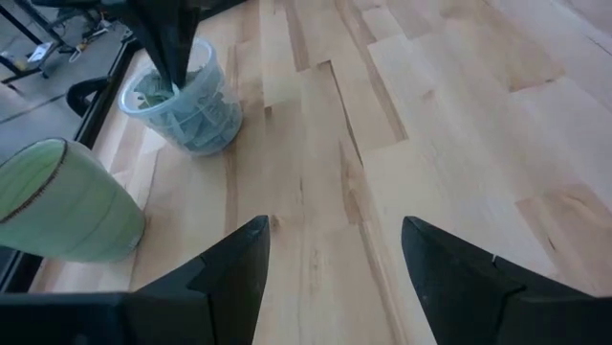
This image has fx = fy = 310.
<question>How far back is the spot at (137, 209) relative to the spot at (565, 98), as seen by the camera? Report lengths in cm. No need to be exact. Leave out the unit.</question>
<answer>7</answer>
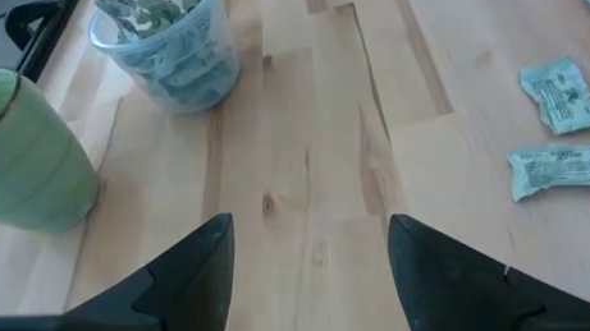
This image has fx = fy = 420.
<question>How far back is the spot at (73, 59) relative to the spot at (512, 93), as seen by the camera? Report lengths in cm. No need to be exact. Leave out the unit.</question>
<answer>19</answer>
